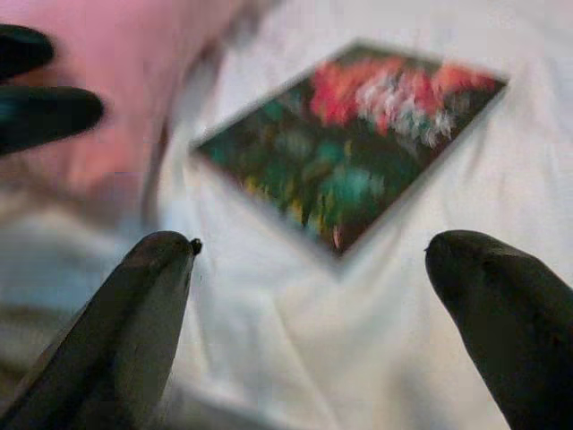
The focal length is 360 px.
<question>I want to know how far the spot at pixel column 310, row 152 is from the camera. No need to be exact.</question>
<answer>About 26 centimeters from the camera.</answer>
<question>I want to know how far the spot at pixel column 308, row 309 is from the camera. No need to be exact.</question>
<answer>About 21 centimeters from the camera.</answer>
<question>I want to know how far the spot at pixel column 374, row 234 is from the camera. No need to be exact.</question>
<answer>About 22 centimeters from the camera.</answer>
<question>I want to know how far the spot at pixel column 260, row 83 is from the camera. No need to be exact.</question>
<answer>About 33 centimeters from the camera.</answer>
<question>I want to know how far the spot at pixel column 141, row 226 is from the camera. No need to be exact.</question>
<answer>About 25 centimeters from the camera.</answer>
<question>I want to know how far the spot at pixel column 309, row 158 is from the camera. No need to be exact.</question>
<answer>About 25 centimeters from the camera.</answer>
